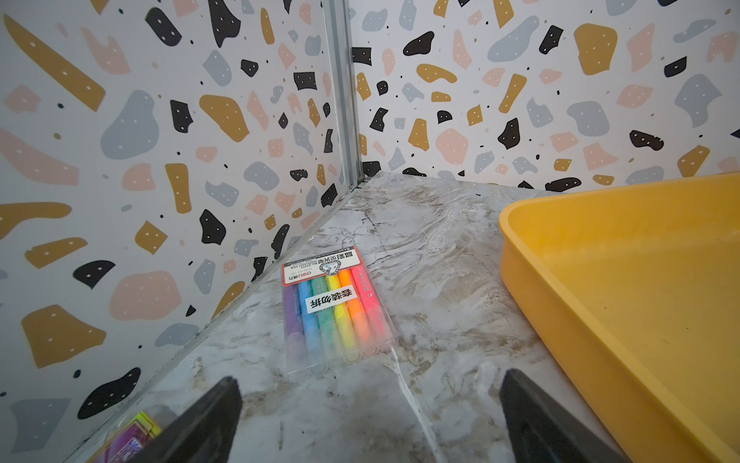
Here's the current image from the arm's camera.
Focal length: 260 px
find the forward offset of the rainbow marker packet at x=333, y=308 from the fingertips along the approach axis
Roughly 13 cm
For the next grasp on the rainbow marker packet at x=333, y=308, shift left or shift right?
Left
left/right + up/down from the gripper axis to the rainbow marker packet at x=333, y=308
Left 3 cm and down 8 cm
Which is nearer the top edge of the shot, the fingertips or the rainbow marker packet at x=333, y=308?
The rainbow marker packet at x=333, y=308
